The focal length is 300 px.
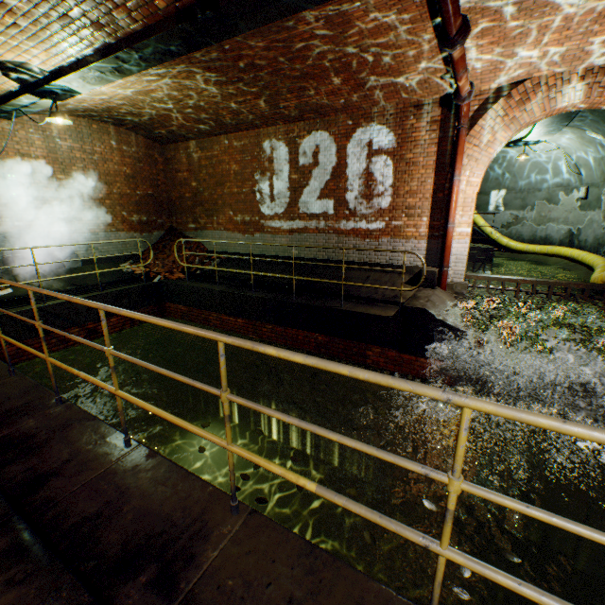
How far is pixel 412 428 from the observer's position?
6.51 meters

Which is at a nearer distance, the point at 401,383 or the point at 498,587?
the point at 401,383

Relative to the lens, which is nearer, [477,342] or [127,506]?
[127,506]

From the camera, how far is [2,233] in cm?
786

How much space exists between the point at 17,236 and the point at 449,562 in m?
12.7

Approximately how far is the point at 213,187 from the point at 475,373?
9.63 meters

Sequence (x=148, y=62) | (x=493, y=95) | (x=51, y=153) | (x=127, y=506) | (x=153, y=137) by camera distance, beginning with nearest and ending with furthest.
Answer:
1. (x=127, y=506)
2. (x=148, y=62)
3. (x=493, y=95)
4. (x=51, y=153)
5. (x=153, y=137)

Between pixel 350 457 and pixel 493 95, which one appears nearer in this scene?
pixel 493 95

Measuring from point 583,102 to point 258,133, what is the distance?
7.61 m

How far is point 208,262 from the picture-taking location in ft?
34.7

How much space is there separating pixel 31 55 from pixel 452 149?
26.5ft

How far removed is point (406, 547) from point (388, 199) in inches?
311

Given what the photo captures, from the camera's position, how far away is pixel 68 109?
7867 mm

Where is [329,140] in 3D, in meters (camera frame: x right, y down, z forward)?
(0.72, -4.36, 8.13)

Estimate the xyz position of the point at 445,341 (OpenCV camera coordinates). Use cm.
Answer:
(267, 73, 564)

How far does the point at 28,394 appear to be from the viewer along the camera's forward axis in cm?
347

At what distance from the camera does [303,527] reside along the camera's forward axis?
275 inches

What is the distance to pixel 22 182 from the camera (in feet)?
26.4

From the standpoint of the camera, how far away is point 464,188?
6.88m

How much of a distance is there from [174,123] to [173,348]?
7.12 m

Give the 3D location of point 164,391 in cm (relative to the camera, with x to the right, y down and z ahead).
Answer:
(-464, 302, 1021)

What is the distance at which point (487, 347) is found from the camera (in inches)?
209

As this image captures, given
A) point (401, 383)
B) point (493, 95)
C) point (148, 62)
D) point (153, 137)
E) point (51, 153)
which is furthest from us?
point (153, 137)
